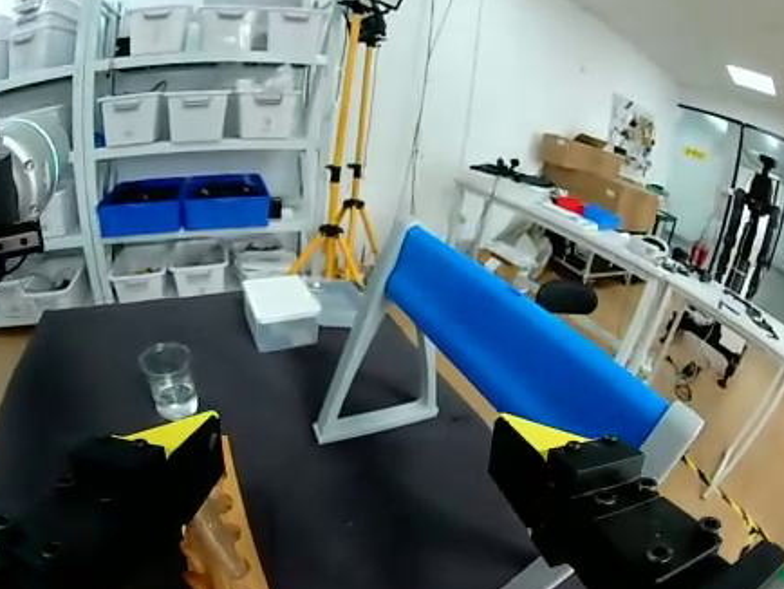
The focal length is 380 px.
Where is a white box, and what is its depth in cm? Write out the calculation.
Location: (282, 313)
Opposite edges: (246, 317), (321, 308)
Apparent size = sqrt((321 - 246)^2 + (317 - 308)^2) = 76 px
Actual size ≈ 11.9 cm
Depth = focal length * actual size / apparent size = 380 * 11.9 / 76 = 59.5 cm
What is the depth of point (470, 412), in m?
0.494
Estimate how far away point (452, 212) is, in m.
2.787
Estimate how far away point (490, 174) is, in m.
2.229
